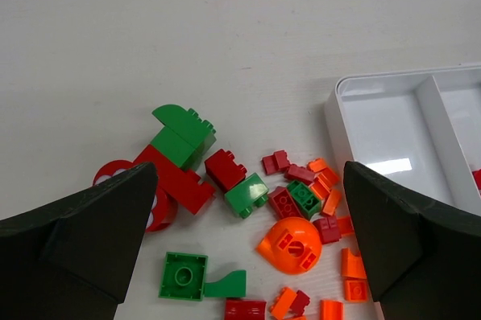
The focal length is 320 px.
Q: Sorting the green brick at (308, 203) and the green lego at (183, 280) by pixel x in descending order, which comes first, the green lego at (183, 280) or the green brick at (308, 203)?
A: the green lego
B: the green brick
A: B
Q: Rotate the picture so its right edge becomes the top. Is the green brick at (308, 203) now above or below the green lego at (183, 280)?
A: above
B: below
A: A
